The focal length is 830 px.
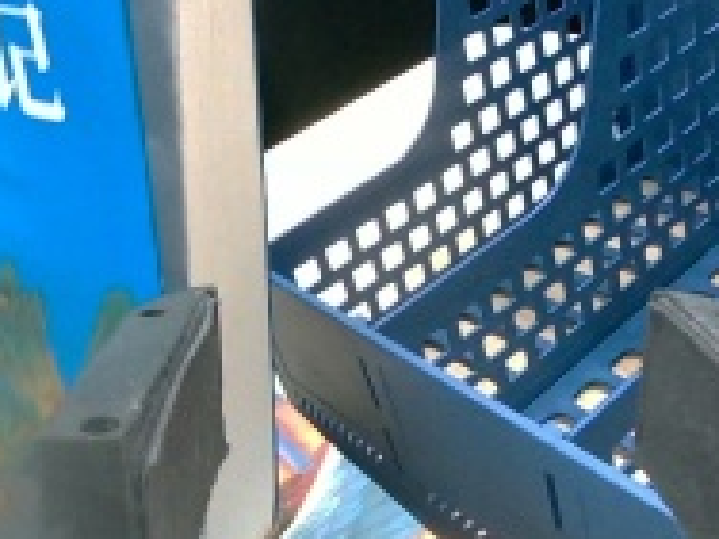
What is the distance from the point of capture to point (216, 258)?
188 mm

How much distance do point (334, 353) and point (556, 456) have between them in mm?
114

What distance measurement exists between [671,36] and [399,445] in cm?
19.2

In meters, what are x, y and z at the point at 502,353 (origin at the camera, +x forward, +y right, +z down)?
(0.336, 0.058, 0.034)

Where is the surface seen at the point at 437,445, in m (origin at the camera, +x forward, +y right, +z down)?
(0.262, 0.025, 0.056)

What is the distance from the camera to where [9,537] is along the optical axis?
0.061 meters

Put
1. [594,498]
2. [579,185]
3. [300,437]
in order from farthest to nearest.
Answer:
[579,185], [300,437], [594,498]

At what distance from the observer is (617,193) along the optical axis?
0.341 metres

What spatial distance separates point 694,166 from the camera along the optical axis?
0.366 m

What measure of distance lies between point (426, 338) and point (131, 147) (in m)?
0.172

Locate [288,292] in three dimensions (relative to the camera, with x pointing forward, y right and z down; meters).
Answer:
(0.303, -0.026, 0.009)

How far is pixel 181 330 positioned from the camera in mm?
90

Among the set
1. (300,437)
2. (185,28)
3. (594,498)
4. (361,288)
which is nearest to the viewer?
(185,28)

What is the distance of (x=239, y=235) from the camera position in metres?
0.192

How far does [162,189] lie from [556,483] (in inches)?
4.82

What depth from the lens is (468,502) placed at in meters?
0.270

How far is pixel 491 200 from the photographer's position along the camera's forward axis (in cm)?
40.8

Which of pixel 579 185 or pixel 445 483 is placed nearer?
pixel 445 483

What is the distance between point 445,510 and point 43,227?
0.562 ft

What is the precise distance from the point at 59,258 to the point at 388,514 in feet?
0.370

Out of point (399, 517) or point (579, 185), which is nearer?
point (399, 517)

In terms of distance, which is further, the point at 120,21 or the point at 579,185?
the point at 579,185

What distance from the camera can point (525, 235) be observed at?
0.320 m
